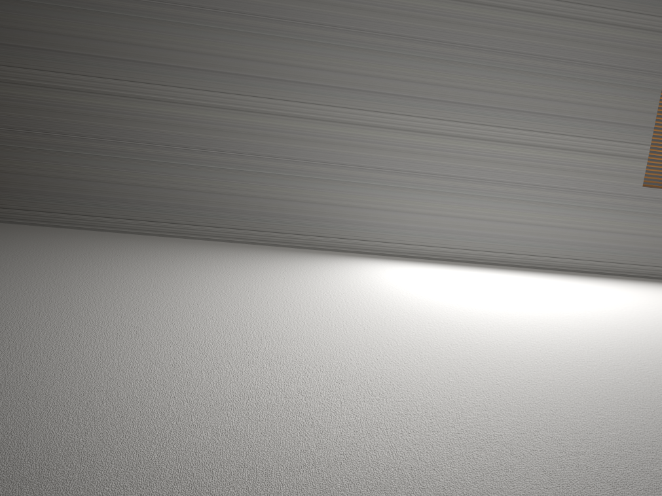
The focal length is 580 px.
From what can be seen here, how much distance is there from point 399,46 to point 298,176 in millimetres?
1070

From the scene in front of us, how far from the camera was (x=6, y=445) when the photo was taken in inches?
57.8

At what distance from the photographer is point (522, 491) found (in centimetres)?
155

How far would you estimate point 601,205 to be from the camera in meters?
4.11

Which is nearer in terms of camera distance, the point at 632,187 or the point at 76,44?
the point at 76,44

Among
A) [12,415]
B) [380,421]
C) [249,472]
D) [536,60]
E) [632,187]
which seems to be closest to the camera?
[249,472]

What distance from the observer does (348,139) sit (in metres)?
3.76

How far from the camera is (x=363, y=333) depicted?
2.51 m

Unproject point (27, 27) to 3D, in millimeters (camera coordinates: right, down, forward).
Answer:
(-1808, -1315, 3354)

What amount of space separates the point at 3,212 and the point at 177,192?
1.06 meters

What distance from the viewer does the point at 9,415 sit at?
1593 mm

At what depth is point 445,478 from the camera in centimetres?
156

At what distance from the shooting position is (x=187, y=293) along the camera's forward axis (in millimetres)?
2735

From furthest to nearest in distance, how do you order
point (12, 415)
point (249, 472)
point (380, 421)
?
point (380, 421) → point (12, 415) → point (249, 472)

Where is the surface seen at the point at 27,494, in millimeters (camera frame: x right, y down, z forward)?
(-663, 537, 1312)

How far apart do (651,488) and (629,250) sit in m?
2.96

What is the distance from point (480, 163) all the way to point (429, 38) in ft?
2.98

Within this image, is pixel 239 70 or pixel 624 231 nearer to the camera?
pixel 239 70

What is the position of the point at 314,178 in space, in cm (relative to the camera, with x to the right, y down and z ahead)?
(-11, -46, 379)

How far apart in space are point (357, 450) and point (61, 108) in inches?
114

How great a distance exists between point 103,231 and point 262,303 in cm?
153

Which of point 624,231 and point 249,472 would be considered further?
point 624,231

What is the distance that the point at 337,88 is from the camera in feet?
12.1
